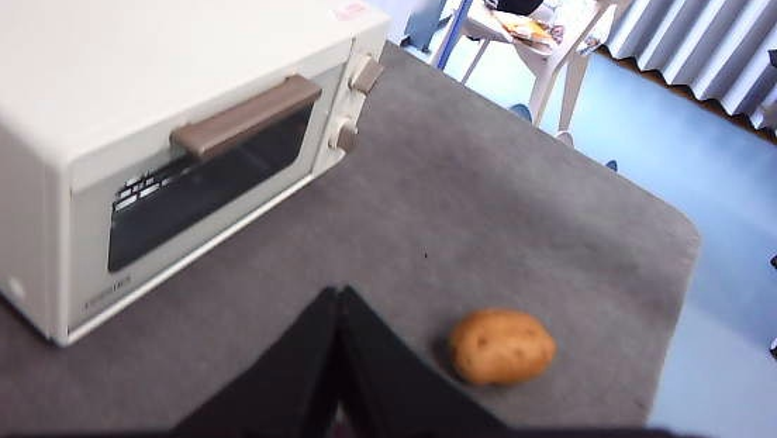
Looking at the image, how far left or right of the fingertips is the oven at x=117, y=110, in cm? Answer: Looks like 13.6 cm left.
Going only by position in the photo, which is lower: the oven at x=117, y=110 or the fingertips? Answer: In the photo, the fingertips appear lower than the oven at x=117, y=110.
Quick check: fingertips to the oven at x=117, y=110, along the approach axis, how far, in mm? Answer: Looks like 278 mm.
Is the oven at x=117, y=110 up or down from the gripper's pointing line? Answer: You'd move down.
